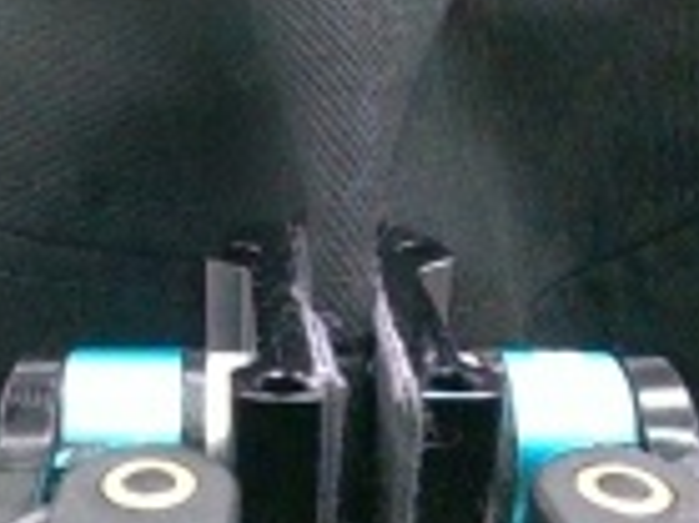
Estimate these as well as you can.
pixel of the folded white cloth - folded white cloth not visible
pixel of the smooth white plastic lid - no smooth white plastic lid visible
